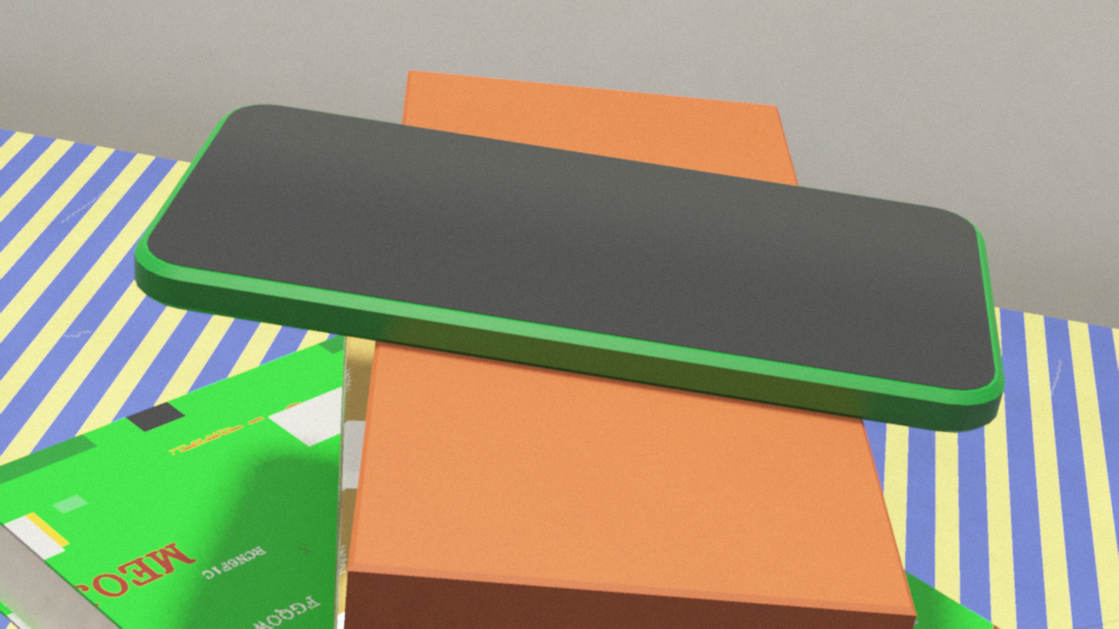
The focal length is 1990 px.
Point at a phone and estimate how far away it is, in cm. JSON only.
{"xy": [583, 266], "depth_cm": 34.5}
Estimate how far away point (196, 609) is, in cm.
38.6
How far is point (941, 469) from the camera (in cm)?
59.9
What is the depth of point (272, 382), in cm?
45.9
